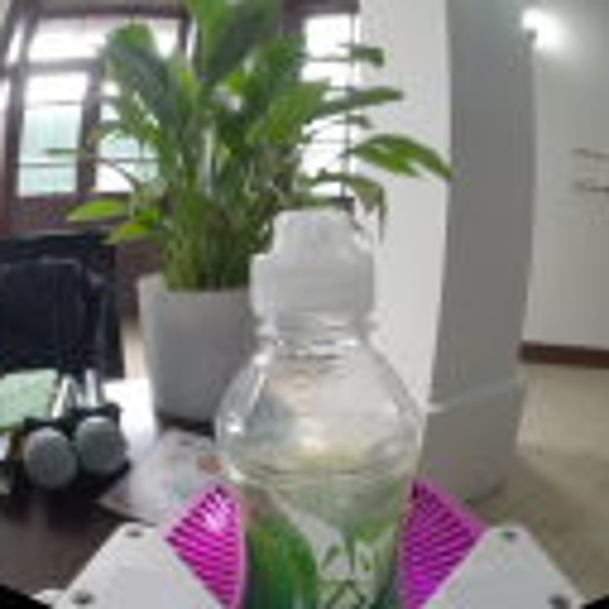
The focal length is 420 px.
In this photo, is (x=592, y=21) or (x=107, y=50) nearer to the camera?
(x=107, y=50)

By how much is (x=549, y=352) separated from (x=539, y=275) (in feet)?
1.965

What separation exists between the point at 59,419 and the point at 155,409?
164mm

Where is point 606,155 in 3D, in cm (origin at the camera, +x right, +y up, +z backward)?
(224.6, 111.0, -236.7)

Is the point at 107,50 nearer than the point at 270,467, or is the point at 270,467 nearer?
the point at 270,467

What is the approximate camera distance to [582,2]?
6.898 feet

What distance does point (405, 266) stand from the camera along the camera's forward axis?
116.5 centimetres

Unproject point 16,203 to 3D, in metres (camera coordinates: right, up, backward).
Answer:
(-2.497, 0.856, -2.906)

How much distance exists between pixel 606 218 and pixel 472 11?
7.772ft

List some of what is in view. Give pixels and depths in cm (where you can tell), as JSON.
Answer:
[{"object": "pale cap", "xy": [318, 246]}, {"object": "large leafy plant", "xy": [237, 127], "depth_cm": 48.5}, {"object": "clear plastic water bottle", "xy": [318, 438]}]

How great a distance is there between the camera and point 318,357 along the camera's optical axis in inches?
3.69

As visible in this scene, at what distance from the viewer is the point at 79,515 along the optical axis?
0.283m

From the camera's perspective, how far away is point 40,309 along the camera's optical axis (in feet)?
2.992

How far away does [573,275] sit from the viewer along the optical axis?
2.660 metres

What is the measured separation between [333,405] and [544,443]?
200.3 centimetres

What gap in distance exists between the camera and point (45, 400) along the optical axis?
0.398m

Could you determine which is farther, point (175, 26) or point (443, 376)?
point (175, 26)

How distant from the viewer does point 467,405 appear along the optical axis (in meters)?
1.147
